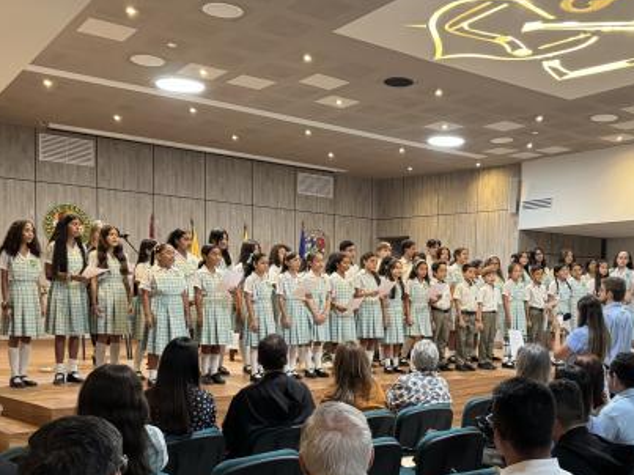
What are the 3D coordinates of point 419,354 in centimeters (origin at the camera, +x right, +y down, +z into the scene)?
(60, 69, 380)

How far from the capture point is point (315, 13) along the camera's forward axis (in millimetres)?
6002

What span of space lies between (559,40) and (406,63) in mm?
1665

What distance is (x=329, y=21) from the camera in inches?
243

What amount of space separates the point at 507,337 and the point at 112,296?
5163 millimetres

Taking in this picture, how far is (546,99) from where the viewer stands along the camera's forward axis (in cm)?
855

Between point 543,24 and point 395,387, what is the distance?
4.22m

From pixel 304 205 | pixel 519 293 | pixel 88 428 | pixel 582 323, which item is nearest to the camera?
pixel 88 428

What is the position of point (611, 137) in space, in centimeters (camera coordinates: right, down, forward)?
(490, -167, 1051)

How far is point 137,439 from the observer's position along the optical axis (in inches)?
83.2

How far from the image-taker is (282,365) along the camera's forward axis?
3367 millimetres

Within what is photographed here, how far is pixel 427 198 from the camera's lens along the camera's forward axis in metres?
14.7

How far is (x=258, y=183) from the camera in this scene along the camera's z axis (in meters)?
13.7

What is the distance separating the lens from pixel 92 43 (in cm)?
702

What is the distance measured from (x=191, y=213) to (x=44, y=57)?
5528 millimetres

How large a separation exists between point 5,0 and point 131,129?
24.7ft

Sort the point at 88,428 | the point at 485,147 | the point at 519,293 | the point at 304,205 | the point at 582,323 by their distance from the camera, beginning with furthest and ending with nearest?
1. the point at 304,205
2. the point at 485,147
3. the point at 519,293
4. the point at 582,323
5. the point at 88,428

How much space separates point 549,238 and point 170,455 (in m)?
11.6

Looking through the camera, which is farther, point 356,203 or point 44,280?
point 356,203

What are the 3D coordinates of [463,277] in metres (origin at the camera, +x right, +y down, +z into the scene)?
(1.91, 0.52, 8.38)

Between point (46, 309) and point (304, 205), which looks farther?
point (304, 205)

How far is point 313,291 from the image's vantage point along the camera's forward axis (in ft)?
22.3

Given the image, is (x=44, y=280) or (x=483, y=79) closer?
(x=44, y=280)
